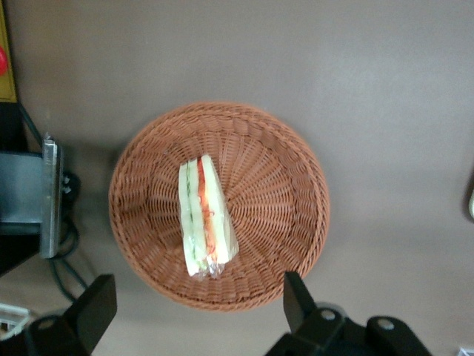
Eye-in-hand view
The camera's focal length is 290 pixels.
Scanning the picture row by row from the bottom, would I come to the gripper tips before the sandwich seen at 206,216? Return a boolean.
true
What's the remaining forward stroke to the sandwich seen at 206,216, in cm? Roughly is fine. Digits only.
18
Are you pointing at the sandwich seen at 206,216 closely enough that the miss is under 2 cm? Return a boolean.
false
